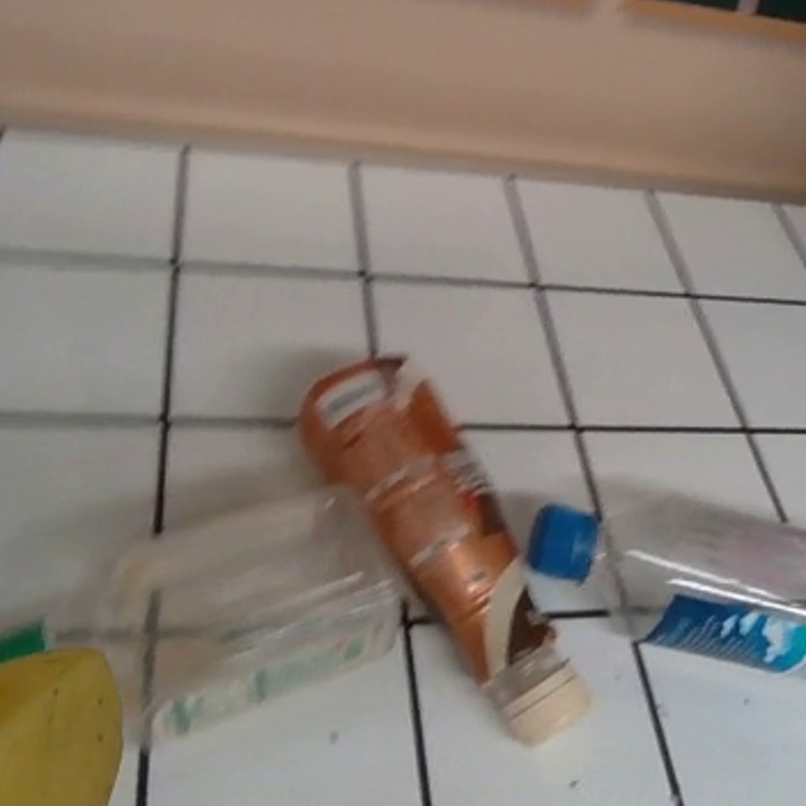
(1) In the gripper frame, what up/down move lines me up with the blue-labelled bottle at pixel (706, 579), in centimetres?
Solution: 18.0 centimetres down
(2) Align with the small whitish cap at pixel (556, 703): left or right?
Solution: right
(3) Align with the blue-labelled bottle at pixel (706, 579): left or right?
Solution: right
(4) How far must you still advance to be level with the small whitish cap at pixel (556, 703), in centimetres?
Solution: 17.6 centimetres
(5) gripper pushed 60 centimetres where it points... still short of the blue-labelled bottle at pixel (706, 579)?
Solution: no
